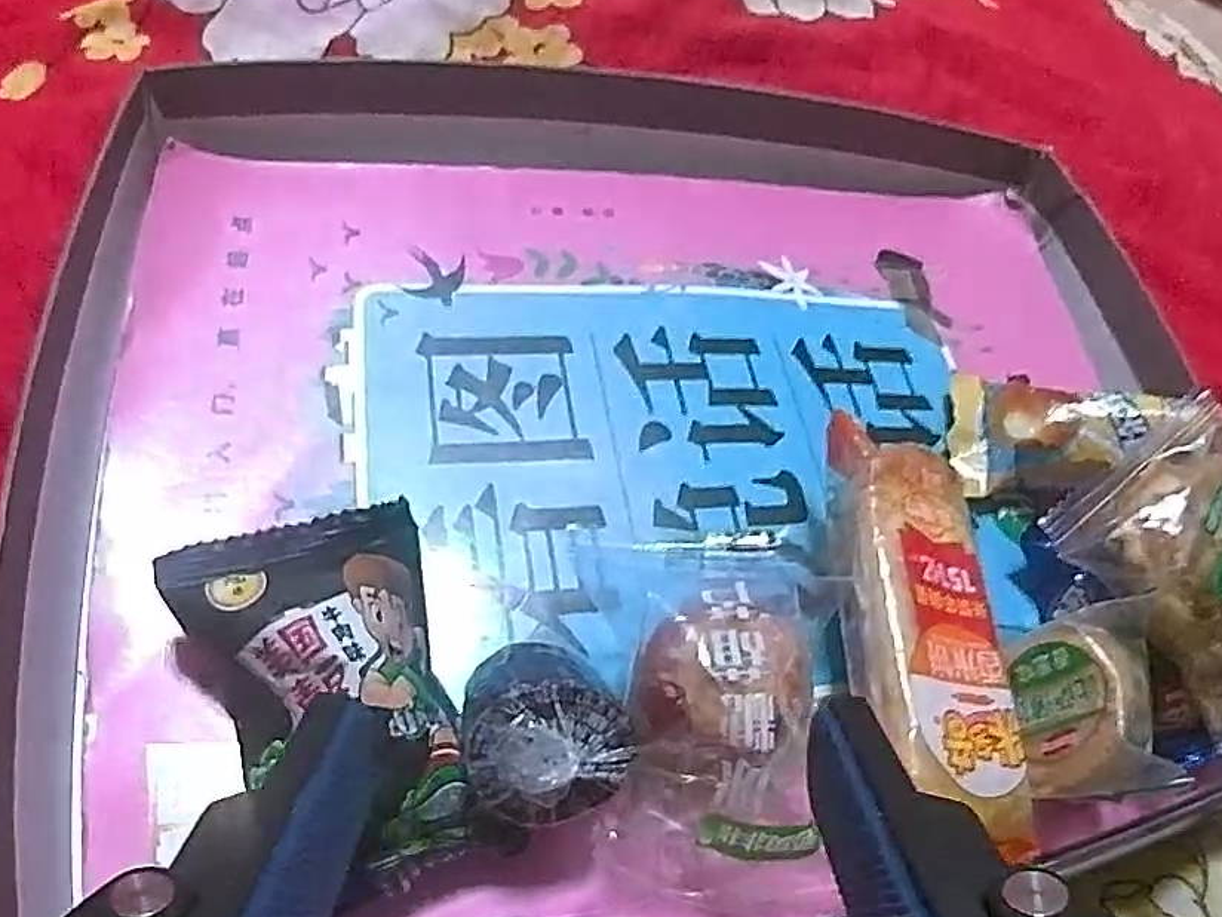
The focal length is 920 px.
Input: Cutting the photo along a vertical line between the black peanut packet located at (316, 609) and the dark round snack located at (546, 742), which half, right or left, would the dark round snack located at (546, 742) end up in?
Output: Right
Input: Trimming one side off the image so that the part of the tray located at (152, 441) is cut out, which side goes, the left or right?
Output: Left
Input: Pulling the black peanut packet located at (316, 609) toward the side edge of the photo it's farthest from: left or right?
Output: Right
